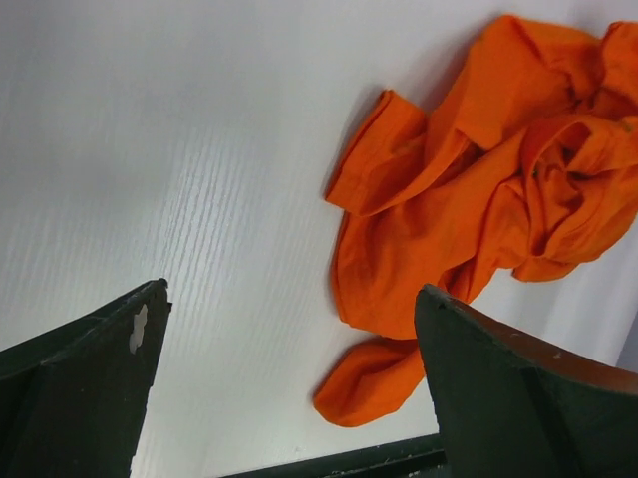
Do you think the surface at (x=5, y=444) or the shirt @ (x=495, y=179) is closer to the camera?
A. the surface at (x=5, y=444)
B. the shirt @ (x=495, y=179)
A. the surface at (x=5, y=444)

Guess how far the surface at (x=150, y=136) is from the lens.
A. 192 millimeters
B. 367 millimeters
A. 192 millimeters

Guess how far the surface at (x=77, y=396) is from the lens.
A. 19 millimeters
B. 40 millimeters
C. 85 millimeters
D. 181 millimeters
C. 85 millimeters

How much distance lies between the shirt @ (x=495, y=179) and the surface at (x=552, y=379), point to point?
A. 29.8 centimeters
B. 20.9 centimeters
A. 29.8 centimeters

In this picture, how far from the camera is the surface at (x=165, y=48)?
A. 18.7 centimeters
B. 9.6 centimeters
A. 18.7 centimeters

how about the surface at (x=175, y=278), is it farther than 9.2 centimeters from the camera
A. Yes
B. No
A. Yes

